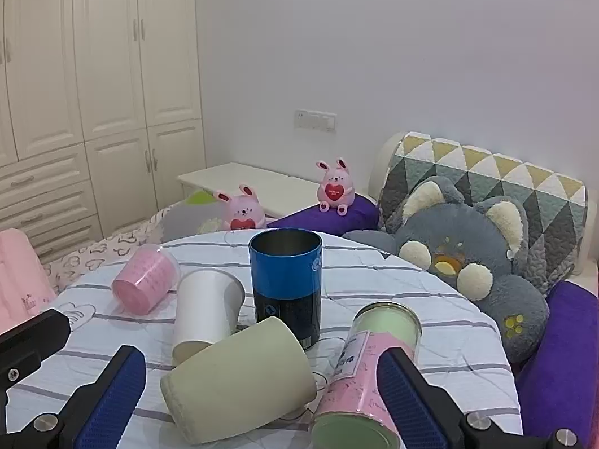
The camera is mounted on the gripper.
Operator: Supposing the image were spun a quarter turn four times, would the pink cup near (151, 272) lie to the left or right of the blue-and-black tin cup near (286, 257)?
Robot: left
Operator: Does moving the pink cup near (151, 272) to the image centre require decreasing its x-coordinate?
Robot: no
